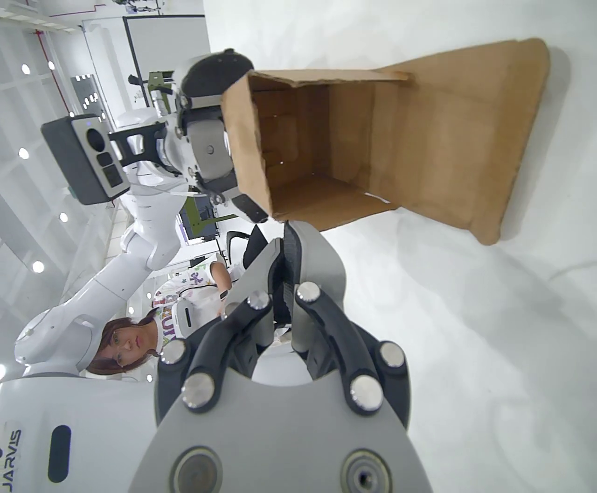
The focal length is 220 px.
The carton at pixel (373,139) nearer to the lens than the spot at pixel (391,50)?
no

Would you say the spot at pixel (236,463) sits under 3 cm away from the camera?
no

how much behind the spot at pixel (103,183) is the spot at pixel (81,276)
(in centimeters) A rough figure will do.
452

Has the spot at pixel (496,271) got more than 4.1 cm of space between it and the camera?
yes

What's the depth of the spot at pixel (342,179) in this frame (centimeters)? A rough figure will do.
18

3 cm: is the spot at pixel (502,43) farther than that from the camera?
yes

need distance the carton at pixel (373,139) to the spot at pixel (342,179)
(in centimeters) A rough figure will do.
4

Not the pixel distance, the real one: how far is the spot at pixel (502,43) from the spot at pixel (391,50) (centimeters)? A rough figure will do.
6

